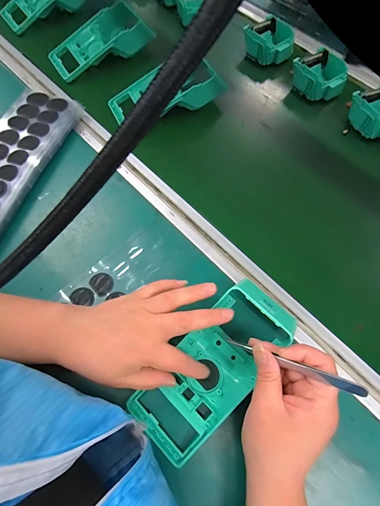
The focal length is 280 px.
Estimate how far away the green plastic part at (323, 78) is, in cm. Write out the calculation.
Edge pixels: (291, 74), (347, 74)
Real span parallel to the image plane ≈ 9.7 cm
Span in pixels = 347 - 291 = 56 px
Depth = focal length · real span / span in pixels = 280 · 9.7 / 56 = 48.5 cm
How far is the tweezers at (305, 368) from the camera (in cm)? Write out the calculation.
Edge pixels: (226, 339), (368, 394)
Real span parallel to the image plane ≈ 13.0 cm
Span in pixels = √((368 - 226)² + (394 - 339)²) = 152 px
Depth = focal length · real span / span in pixels = 280 · 13.0 / 152 = 23.9 cm
